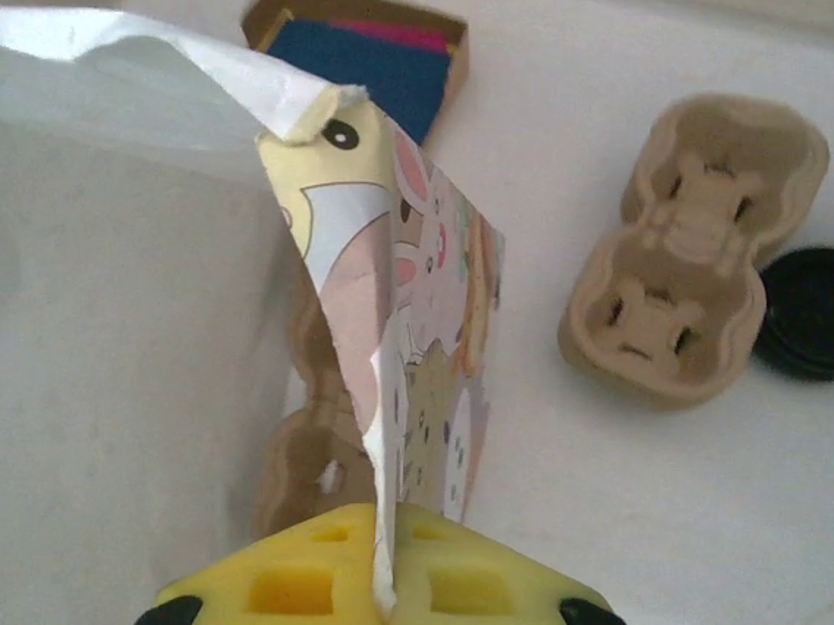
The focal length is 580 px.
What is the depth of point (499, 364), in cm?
43.9
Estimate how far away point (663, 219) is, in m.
0.378
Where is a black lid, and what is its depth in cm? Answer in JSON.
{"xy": [805, 314], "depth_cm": 38.9}
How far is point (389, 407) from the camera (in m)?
0.072
